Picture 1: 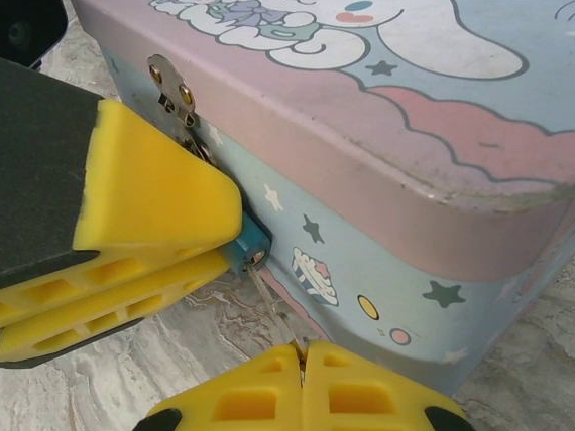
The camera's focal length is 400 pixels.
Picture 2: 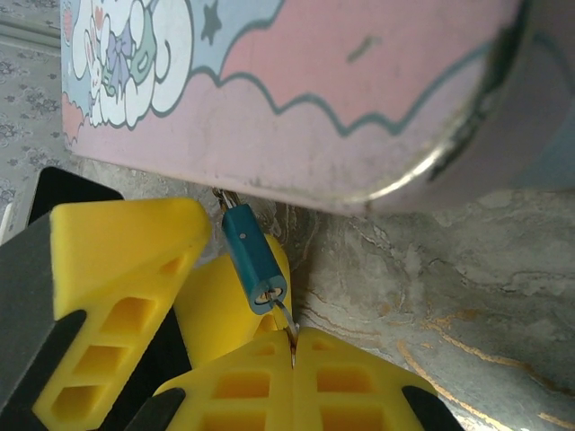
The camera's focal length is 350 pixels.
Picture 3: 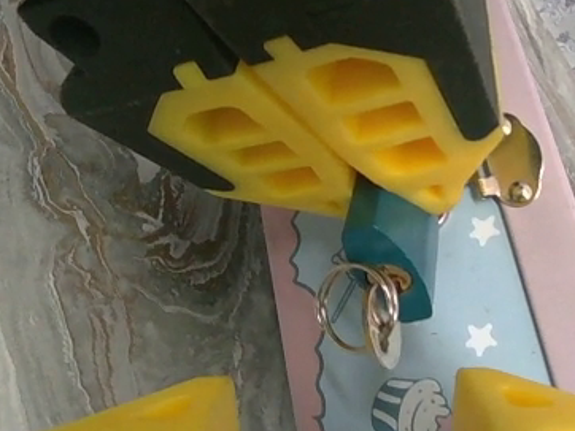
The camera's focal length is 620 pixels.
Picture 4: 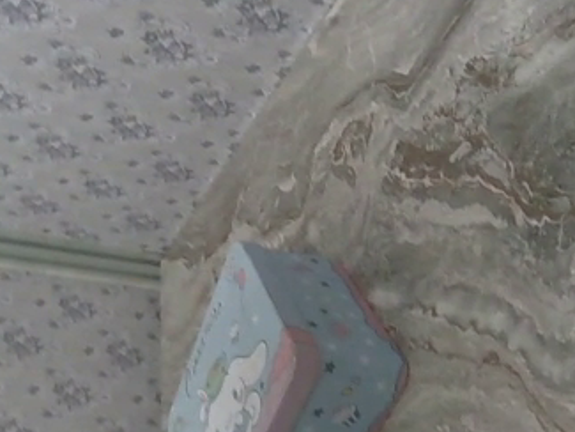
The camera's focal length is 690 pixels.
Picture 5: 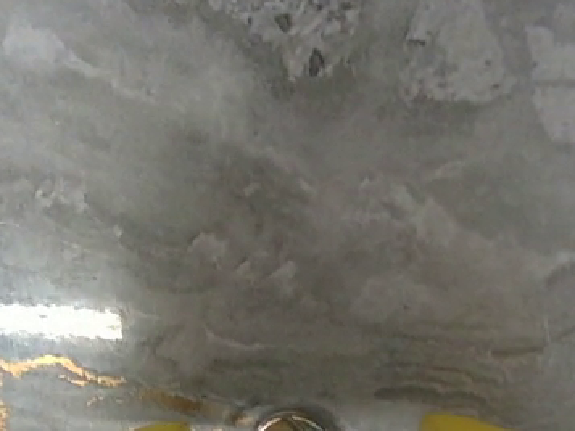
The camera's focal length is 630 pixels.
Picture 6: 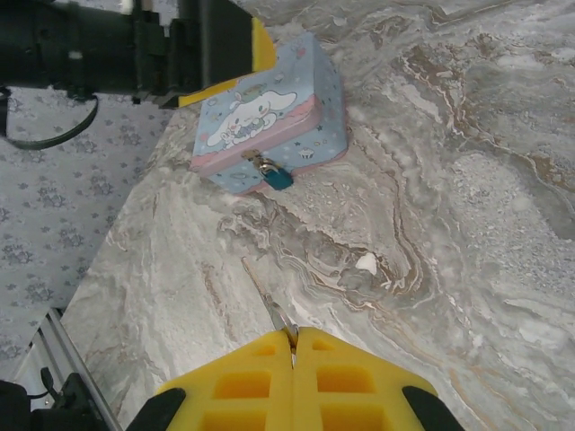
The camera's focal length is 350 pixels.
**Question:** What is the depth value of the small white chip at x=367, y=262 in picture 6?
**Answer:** Roughly 31.5 centimeters from the viewpoint.

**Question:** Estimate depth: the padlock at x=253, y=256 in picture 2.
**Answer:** Close to 9.7 centimeters.

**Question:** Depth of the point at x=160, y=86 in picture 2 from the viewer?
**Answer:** Maybe 7.7 centimeters.

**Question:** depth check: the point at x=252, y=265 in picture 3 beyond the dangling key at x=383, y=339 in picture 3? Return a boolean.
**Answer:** true

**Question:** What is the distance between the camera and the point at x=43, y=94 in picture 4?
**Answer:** Roughly 65.8 centimeters.

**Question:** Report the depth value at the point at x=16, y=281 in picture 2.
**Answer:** 8.5 centimeters.

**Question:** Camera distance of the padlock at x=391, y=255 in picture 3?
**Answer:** About 10.8 centimeters from the camera.

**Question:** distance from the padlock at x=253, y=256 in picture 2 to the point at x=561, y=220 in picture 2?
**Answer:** Around 7.5 centimeters, point to point.

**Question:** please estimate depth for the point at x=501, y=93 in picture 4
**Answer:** It's roughly 37.2 centimeters from the lens.

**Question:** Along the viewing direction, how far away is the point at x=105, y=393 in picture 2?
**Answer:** I'd say 8.8 centimeters.

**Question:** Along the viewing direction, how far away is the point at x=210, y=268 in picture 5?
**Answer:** 9.4 centimeters or so.

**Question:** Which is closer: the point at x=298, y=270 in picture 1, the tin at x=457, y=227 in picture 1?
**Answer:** The tin at x=457, y=227 in picture 1 is closer to the camera.

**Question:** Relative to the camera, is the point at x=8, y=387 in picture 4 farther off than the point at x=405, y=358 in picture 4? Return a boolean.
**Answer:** true

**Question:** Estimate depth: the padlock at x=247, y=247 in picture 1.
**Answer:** I'd say 10.1 centimeters.

